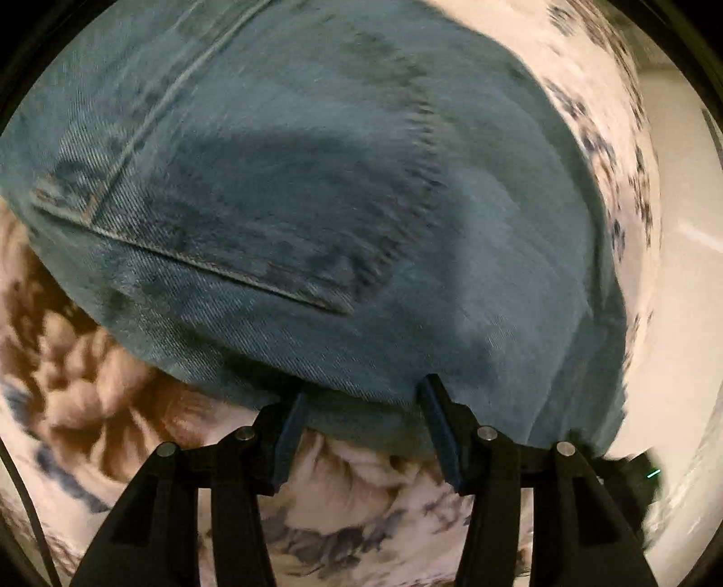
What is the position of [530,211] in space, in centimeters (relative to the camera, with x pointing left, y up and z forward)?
(-10.6, 5.9, 14.5)

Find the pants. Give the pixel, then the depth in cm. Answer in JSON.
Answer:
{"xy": [362, 190], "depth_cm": 10.0}

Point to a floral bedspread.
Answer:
(91, 398)

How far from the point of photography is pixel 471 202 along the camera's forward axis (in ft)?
0.408

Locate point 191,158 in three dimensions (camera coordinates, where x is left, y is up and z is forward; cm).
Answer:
(5.8, 5.0, 7.2)

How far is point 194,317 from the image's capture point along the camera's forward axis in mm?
77

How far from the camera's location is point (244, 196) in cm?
8.1

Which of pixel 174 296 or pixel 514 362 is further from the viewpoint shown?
pixel 514 362

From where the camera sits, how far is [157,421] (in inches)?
3.52

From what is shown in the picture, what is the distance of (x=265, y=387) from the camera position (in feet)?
0.319

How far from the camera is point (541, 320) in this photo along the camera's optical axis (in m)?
0.150

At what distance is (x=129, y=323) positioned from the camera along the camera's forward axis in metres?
0.076

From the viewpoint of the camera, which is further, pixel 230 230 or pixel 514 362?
pixel 514 362

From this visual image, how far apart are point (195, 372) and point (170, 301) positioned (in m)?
0.029

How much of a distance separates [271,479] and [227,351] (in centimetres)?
4.9

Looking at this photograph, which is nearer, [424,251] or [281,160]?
[281,160]

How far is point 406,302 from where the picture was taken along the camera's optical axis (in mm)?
113

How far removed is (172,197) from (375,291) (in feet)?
0.268

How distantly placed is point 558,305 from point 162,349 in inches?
8.75
